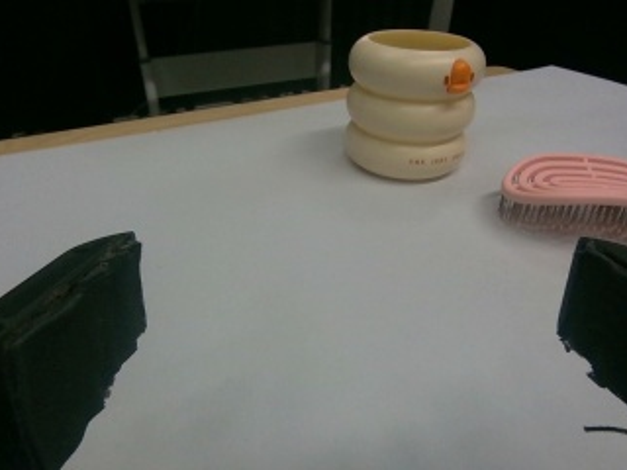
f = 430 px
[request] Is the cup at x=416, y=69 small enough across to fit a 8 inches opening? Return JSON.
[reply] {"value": true}
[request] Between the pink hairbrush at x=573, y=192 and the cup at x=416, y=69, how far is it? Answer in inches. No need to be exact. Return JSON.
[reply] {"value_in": 5}
